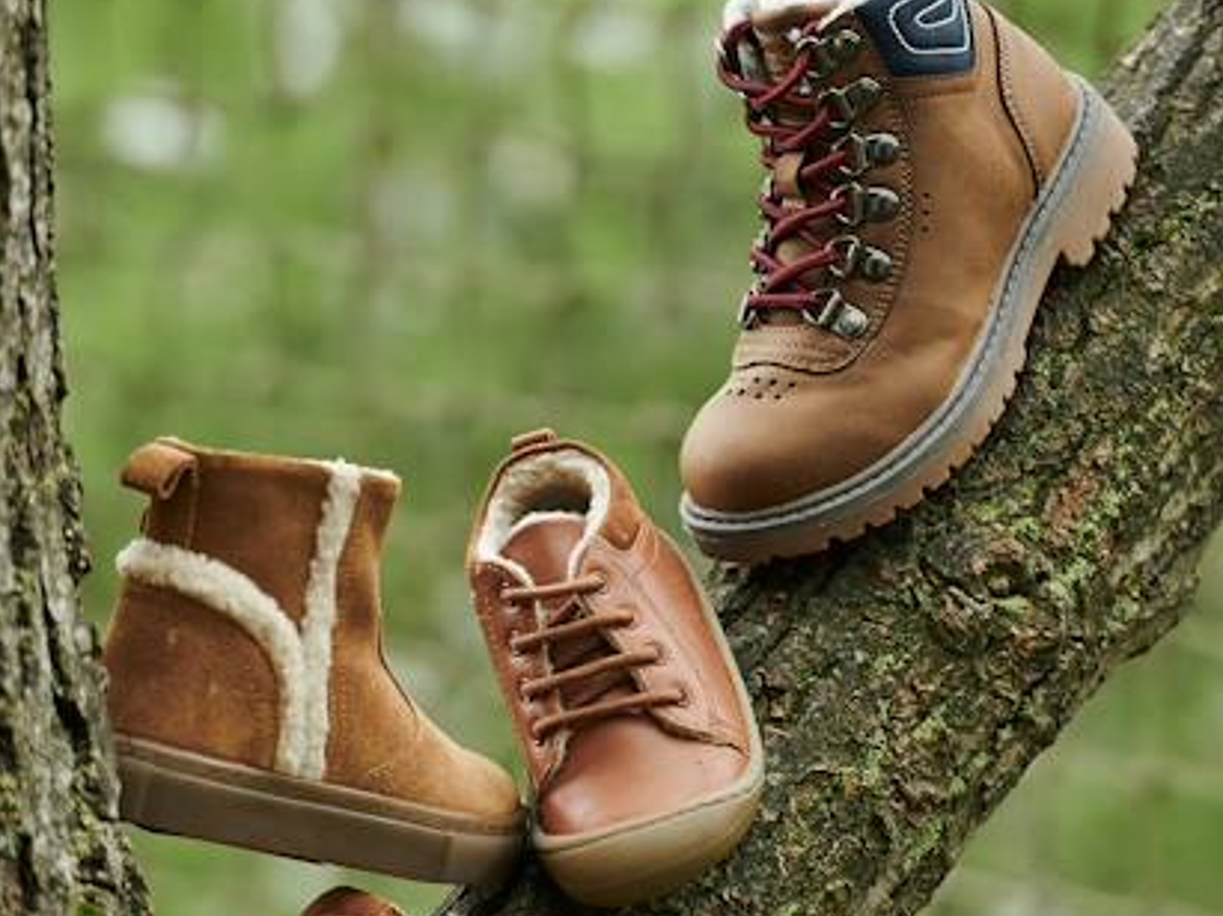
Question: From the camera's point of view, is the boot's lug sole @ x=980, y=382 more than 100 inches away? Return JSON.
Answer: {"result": false}

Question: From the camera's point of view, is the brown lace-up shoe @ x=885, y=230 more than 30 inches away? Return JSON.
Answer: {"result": true}

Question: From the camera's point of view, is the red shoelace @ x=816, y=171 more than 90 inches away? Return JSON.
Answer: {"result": false}

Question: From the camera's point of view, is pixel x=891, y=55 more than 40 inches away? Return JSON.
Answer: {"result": true}

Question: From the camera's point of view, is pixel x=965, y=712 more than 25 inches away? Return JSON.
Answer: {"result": true}

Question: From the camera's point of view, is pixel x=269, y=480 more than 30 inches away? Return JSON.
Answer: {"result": true}

